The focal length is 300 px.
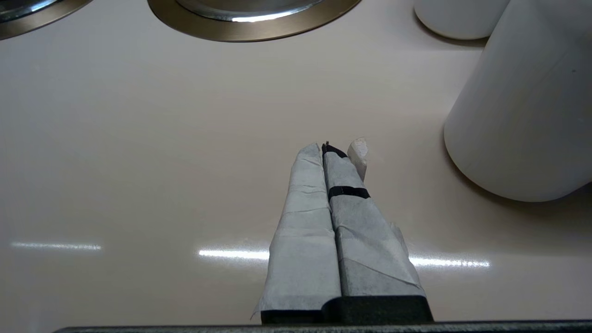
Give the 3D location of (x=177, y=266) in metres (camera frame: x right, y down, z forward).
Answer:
(-0.072, 0.059, 0.178)

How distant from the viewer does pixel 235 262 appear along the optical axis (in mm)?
177

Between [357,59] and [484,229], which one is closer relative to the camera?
[484,229]

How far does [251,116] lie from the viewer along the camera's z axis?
0.230 metres

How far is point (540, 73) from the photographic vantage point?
0.118m

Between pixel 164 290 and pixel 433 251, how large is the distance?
0.157 meters

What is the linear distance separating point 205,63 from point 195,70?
0.45 inches

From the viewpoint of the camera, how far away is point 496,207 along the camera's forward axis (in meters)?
0.181

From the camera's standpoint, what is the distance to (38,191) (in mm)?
209

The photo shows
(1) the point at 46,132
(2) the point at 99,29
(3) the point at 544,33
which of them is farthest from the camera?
(2) the point at 99,29

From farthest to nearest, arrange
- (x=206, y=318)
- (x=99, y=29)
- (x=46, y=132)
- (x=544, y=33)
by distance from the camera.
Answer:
(x=99, y=29), (x=46, y=132), (x=206, y=318), (x=544, y=33)

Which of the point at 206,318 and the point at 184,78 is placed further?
the point at 184,78

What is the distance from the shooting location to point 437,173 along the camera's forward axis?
0.195 metres

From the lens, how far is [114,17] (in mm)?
305

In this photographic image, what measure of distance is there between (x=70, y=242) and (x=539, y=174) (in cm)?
27.4

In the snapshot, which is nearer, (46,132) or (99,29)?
(46,132)

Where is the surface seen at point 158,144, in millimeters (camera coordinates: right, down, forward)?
(-104, -18, 223)

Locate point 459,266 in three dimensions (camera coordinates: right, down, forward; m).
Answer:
(0.091, 0.055, 0.166)

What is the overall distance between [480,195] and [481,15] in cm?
14.2

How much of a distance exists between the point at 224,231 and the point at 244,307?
0.153 ft

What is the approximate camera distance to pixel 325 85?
24.0 cm

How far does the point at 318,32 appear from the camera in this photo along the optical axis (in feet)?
0.896

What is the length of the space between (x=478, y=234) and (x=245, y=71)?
0.210 m
